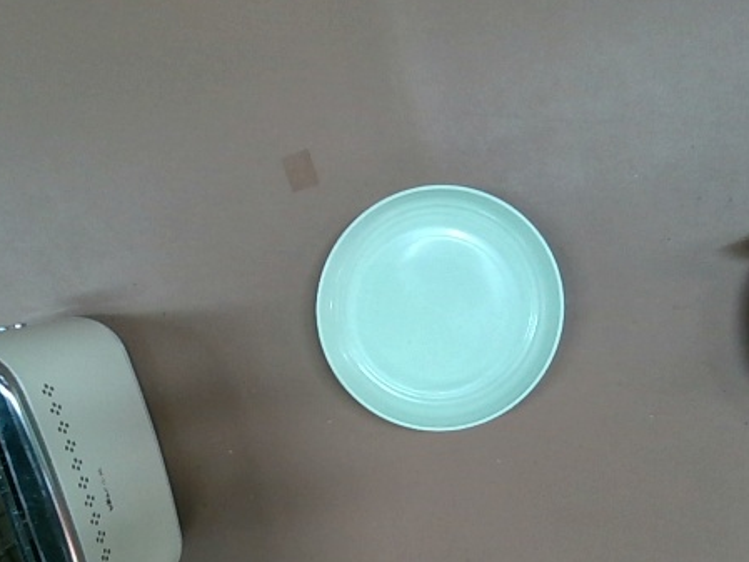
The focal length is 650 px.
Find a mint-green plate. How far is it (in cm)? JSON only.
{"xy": [439, 307], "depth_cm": 53.8}
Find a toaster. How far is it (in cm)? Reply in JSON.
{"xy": [20, 424], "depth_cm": 39.2}
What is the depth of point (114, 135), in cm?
53.6
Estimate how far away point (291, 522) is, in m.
0.585
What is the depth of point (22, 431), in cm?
39.2
